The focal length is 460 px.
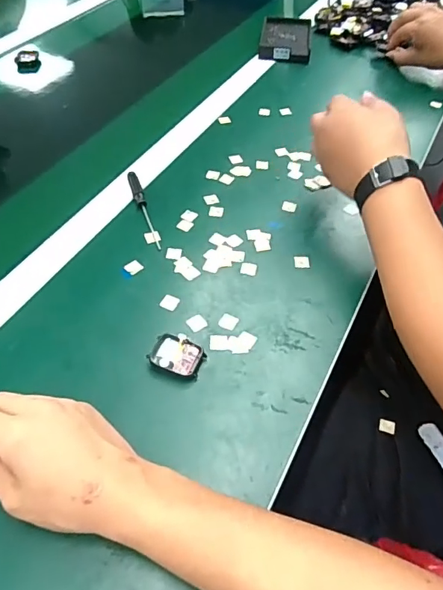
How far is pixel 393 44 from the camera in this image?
0.78 m

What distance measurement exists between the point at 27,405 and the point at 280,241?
312mm

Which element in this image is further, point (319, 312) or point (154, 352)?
point (319, 312)

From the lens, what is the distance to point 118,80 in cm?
175.2

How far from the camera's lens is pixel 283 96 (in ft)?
2.38

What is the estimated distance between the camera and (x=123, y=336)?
0.44m

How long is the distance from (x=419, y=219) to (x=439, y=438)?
0.762 feet

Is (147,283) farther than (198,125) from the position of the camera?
No

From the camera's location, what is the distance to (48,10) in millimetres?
1006

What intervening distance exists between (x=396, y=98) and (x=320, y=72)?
135mm

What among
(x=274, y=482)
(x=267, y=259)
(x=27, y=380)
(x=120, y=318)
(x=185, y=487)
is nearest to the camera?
(x=185, y=487)

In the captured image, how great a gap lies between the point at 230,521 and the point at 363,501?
0.748 feet

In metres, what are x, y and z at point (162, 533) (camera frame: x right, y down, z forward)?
(-0.038, 0.153, 0.294)

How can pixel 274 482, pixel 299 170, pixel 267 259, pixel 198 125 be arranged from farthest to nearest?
pixel 198 125 > pixel 299 170 > pixel 267 259 > pixel 274 482

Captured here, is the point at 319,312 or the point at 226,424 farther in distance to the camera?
the point at 319,312

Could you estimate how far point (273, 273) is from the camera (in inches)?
19.36

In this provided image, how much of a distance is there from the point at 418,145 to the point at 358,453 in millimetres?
488

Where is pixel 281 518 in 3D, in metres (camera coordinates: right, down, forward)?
(0.040, 0.147, 0.300)

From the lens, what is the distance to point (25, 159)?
4.891 ft

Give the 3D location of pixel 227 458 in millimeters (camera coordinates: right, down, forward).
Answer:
(5, 130, 367)

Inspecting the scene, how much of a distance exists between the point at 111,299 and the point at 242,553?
275 mm

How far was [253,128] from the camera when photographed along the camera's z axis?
0.67 metres

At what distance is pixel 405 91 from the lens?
30.09 inches
